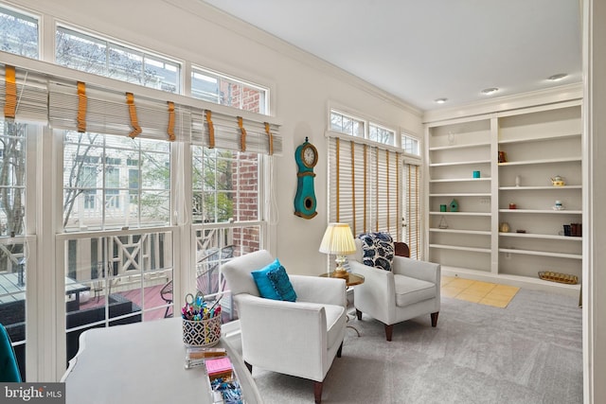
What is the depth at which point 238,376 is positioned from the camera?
3.67ft

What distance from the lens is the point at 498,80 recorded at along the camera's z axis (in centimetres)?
423

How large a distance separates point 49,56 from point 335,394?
2.70 m

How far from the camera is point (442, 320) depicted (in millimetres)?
3492

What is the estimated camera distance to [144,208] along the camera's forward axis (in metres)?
2.29

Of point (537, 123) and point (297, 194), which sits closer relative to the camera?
point (297, 194)

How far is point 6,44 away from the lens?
5.82ft

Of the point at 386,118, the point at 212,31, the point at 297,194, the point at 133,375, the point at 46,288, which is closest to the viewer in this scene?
the point at 133,375

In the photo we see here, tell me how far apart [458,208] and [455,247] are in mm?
698

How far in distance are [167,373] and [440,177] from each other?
5.81 m

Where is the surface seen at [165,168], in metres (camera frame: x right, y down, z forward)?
(-1.02, -0.24, 2.39)

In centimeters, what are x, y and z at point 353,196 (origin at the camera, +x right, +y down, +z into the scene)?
(63, -7, 402)

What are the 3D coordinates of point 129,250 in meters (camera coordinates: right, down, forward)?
(-1.18, 0.33, 2.20)

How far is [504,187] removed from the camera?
509 centimetres

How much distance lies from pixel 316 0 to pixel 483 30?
1598 mm

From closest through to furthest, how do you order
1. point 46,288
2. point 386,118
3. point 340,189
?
point 46,288, point 340,189, point 386,118

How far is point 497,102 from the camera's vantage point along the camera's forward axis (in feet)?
16.5

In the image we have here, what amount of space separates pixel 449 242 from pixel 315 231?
11.4 ft

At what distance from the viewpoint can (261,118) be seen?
2.90 m

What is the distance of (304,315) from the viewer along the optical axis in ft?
6.76

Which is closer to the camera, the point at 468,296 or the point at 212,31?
the point at 212,31

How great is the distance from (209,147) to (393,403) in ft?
7.15
